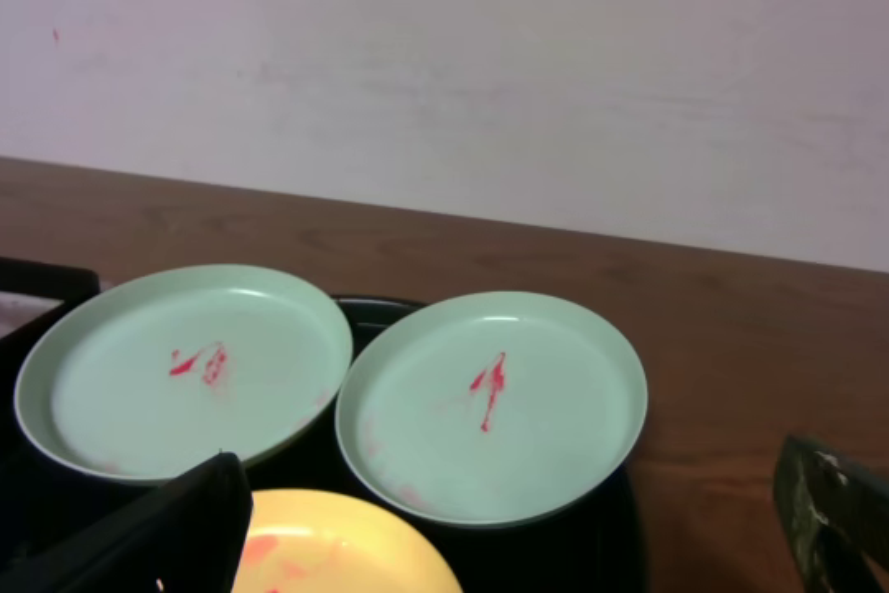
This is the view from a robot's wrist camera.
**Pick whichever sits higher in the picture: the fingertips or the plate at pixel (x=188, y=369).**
the plate at pixel (x=188, y=369)

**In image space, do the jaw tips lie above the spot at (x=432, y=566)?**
yes

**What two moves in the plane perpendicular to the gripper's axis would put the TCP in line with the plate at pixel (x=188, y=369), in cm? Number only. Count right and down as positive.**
-19.5, 11.1

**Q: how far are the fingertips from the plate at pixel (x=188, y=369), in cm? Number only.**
30.9

